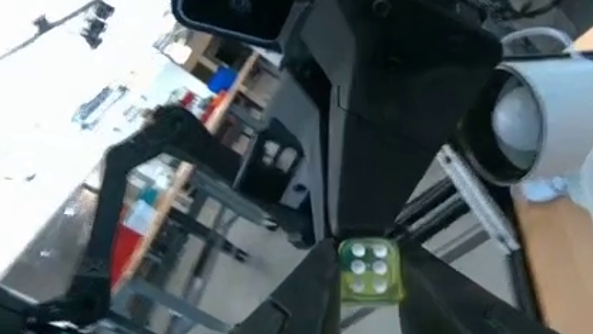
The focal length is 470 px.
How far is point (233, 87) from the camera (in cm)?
482.5
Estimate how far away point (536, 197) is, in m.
0.542
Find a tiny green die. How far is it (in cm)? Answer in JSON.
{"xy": [371, 271], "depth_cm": 10.7}
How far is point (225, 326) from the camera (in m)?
3.441
